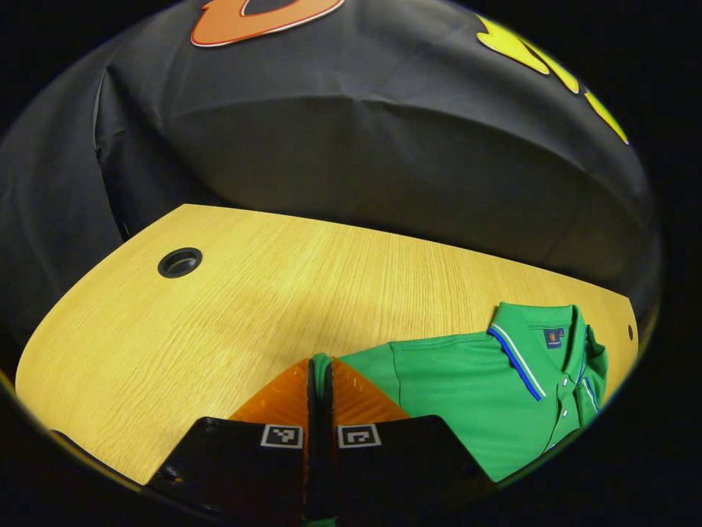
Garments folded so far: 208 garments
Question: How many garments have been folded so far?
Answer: 208 garments

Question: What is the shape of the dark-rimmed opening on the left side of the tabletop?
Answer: The opening is round.

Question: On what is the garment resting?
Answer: The garment is resting on a wooden table.

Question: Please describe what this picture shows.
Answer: The picture shows a gripper with orange fingers holding part of a green polo shirt that lies on a light wooden table, with black fabric bearing orange and yellow markings behind it.

Question: Estimate how far from the lens the wooden table at <184, 329> is. (Unit: cm)
Answer: 13.5 cm

